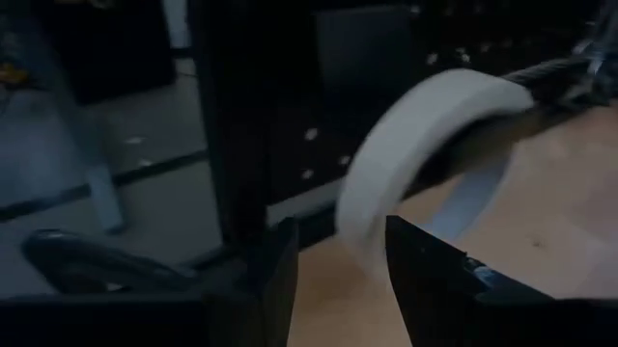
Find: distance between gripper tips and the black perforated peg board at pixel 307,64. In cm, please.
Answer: 8.3 centimetres.
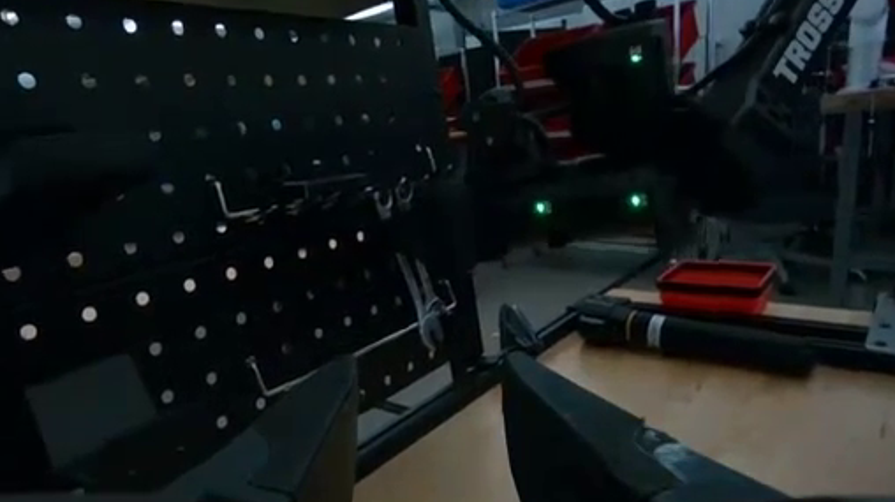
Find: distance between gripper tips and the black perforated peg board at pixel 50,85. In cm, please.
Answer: 30.3 centimetres.
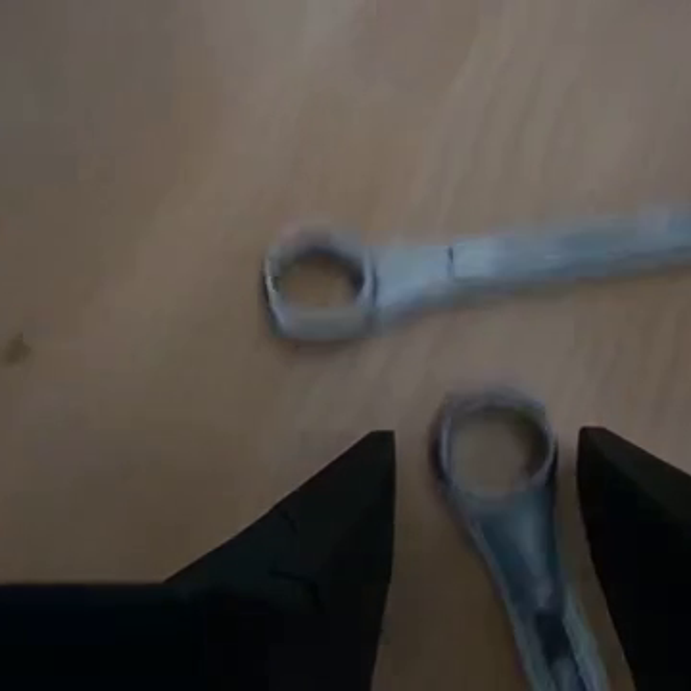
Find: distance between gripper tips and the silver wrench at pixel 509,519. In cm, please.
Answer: 1.2 centimetres.
